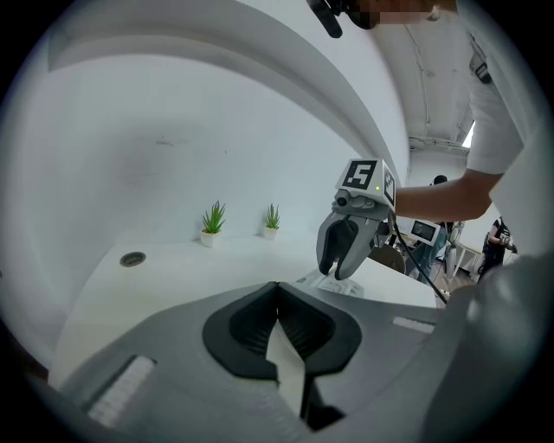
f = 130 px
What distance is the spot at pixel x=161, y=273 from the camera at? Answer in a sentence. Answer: I'd say 21.5 cm.
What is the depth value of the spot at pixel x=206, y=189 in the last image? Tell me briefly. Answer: Somewhere near 36.6 cm.
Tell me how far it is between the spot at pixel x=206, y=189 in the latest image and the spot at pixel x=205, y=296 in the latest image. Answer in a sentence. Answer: It comes to 29.6 cm.
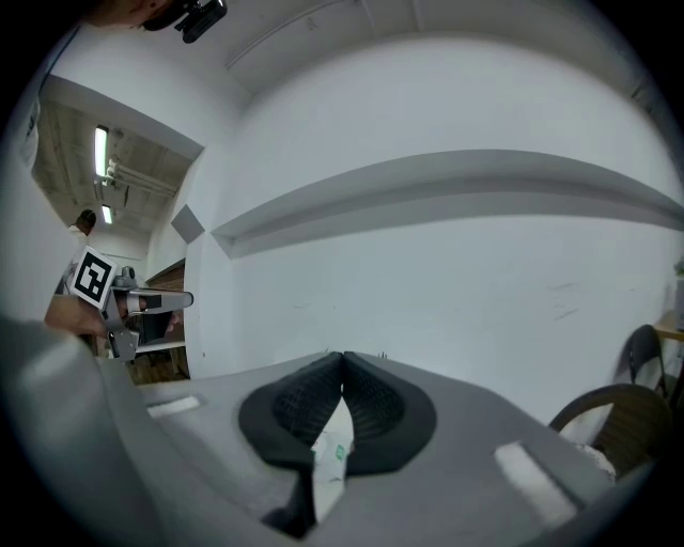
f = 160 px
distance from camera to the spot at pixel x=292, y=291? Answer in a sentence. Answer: It's 71.8 cm away.
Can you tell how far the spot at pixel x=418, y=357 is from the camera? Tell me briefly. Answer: Around 48.6 cm.
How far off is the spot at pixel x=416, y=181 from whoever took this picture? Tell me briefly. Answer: Estimated at 51.7 cm.
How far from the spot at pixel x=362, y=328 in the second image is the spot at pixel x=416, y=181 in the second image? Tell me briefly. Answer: Straight line: 58.4 cm.
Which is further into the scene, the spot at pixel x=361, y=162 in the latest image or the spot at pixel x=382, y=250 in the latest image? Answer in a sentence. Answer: The more distant is the spot at pixel x=382, y=250 in the latest image.
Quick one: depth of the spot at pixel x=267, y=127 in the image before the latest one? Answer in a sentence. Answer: The depth is 41.6 cm.
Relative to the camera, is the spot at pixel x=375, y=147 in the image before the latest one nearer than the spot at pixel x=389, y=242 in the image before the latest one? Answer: Yes.
